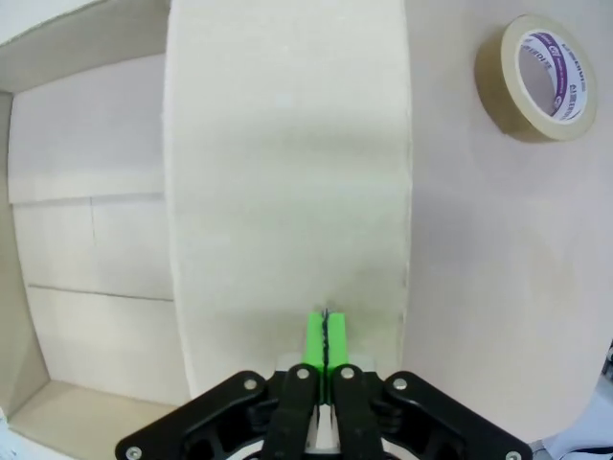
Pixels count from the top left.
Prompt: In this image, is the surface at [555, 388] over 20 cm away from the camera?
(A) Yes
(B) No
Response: (A)

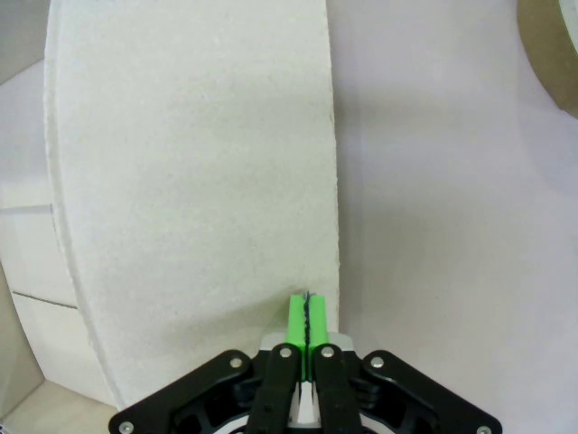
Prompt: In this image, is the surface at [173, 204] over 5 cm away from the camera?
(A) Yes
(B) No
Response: (A)

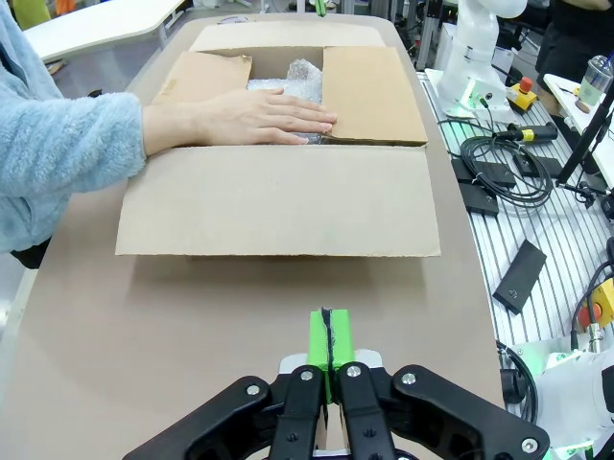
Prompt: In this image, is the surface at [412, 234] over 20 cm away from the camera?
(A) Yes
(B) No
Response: (A)

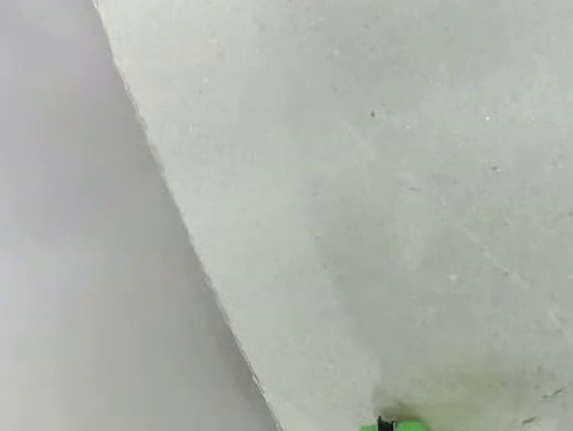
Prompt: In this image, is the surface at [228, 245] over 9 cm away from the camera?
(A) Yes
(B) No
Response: (A)

